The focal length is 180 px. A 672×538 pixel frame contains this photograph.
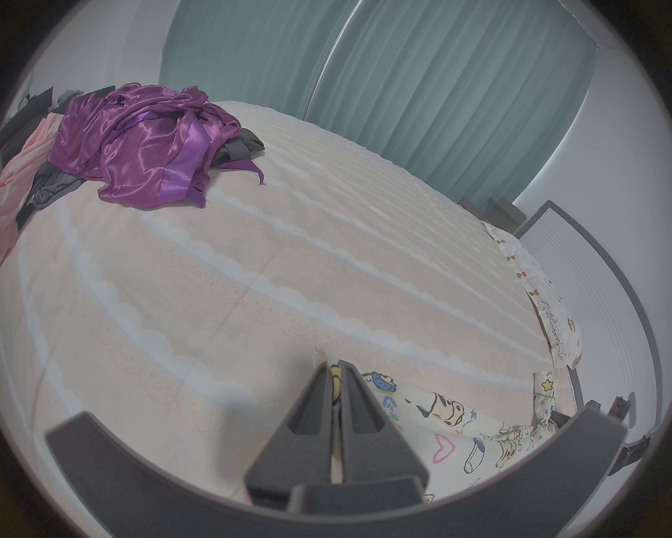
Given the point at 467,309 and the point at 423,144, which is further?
the point at 423,144

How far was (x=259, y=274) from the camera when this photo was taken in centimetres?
13.8

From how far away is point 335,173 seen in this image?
356 mm

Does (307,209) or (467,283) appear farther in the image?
(467,283)

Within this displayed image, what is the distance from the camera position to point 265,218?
0.602 ft

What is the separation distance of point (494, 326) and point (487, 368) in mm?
105

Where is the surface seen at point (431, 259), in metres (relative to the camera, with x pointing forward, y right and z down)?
(0.273, 0.157, -0.016)

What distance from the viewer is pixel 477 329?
0.206 metres

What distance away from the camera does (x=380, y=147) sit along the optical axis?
1.050 metres

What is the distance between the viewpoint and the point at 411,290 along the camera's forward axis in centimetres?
19.9

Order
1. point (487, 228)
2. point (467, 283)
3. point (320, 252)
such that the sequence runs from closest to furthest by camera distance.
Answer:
point (320, 252) → point (467, 283) → point (487, 228)

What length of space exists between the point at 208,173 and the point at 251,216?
113 millimetres

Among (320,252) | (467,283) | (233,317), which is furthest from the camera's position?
(467,283)

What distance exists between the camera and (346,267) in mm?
182

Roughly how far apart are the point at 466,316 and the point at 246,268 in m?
0.272

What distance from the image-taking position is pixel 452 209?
68.2 cm

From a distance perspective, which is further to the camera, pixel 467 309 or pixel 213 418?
pixel 467 309

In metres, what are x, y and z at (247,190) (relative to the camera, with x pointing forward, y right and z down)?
(0.205, -0.110, -0.100)

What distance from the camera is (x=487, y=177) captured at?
100.9 cm

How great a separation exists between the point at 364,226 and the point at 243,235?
15.9 centimetres

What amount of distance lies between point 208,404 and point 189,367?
0.024m

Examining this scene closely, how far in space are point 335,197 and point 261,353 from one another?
24.5cm

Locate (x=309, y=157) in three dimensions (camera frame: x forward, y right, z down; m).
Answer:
(0.371, -0.057, -0.254)
